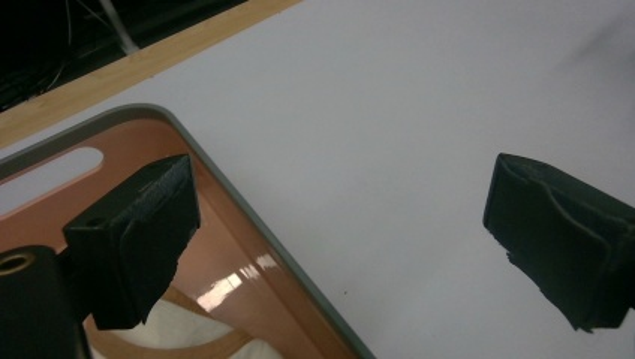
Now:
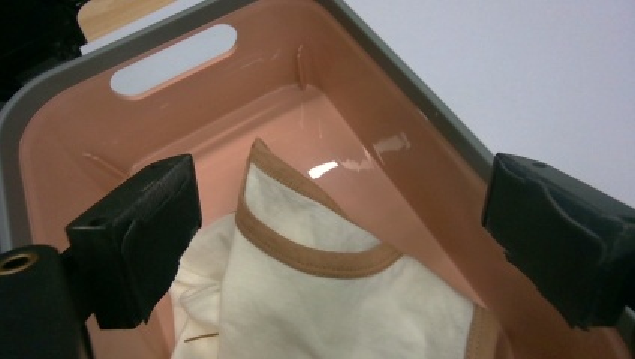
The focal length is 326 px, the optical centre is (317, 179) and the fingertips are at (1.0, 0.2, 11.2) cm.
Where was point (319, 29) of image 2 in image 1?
[177, 145]
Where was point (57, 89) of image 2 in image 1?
out of view
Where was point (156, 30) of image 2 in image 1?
[23, 155]
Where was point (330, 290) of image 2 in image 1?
out of view
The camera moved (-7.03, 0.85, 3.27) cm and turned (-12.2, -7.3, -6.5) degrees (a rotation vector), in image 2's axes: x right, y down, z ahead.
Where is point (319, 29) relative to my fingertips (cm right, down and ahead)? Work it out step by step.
Same point in image 1: (177, 145)
Lens distortion: small
Without the rotation = (177, 145) rotated by (12.2, 7.3, 6.5) degrees = (227, 62)
Shift in x = 227 - 319 = -92 px
Pixels from centre = 227 - 317 = -90 px
Depth = (focal length × move right - pixels from centre × move ahead) / shift = (326 × (-7.03) - (-90) × 3.27) / (-92) = (-2291.78 - (-294.3)) / (-92) = -1997.48 / (-92) = 21.7 cm
Right of the camera = (x - centre x) × depth / focal length = (319 - 317) × 21.7 / 326 = 0.1 cm
Down from the camera = (y - centre y) × depth / focal length = (29 - 179) × 21.7 / 326 = -10.0 cm
From the fingertips = (right, down, depth) - fingertips = (0.1, -10.0, 21.7) - (1.0, 0.2, 11.2) = (-0.9, -10.2, 10.5) cm
Between the fingers? no
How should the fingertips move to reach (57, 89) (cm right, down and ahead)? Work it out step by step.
Same point in image 1: out of view, so can't triangulate
Depth by eye ≈ 18.3 cm
Right of the camera ≈ -14.8 cm
Down from the camera ≈ -5.2 cm
From the fingertips = (right, down, depth) - fingertips = (-14.8, -5.2, 18.3) - (1.0, 0.2, 11.2) = (-15.8, -5.4, 7.1) cm
Between the fingers? no
